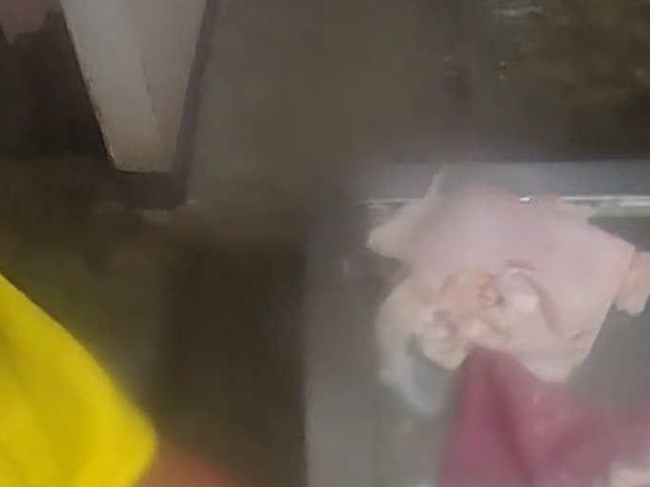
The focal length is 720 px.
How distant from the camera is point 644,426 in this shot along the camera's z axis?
0.584 m

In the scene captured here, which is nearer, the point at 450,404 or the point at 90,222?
the point at 450,404

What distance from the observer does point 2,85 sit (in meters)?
1.760

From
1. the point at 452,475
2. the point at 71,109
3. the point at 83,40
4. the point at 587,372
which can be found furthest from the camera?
the point at 71,109

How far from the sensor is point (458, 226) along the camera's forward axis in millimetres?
704

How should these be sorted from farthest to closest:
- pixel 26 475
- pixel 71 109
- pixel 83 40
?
1. pixel 71 109
2. pixel 83 40
3. pixel 26 475

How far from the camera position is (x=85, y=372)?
14.05 inches

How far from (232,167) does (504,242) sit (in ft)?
4.150

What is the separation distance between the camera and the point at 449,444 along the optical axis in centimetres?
57.4

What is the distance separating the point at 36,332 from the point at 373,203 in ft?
1.454

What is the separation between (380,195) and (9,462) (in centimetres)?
49.4

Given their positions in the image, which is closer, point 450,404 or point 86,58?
point 450,404

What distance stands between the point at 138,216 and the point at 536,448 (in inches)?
54.13

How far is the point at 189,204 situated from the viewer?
1767 mm

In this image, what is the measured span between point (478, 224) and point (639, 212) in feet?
0.545

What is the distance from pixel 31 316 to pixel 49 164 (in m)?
1.656

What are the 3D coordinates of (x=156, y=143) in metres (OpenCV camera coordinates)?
(-0.372, -0.222, 1.575)

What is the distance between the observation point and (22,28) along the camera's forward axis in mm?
1581

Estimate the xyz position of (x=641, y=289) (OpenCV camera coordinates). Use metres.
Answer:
(0.290, 0.043, 0.661)

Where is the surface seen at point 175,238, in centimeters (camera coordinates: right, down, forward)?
(-36.7, -1.3, 174.4)

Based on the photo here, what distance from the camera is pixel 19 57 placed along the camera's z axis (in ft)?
5.439

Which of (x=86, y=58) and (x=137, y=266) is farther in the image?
(x=137, y=266)

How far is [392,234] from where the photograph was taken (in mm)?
715
